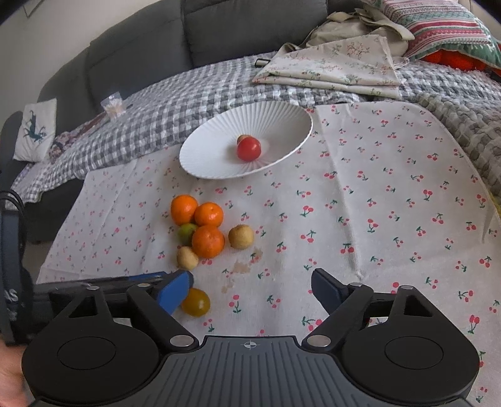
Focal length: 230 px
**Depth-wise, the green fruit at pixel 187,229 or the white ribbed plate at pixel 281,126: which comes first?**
The green fruit

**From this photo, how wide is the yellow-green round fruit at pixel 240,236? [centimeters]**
~2.8 cm

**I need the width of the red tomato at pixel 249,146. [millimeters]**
~36 mm

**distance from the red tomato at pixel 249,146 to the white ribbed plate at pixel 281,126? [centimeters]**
~7.7 cm

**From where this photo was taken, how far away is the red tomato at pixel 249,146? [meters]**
~0.336 m

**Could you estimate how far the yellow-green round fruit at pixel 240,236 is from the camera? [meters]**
~0.249 m

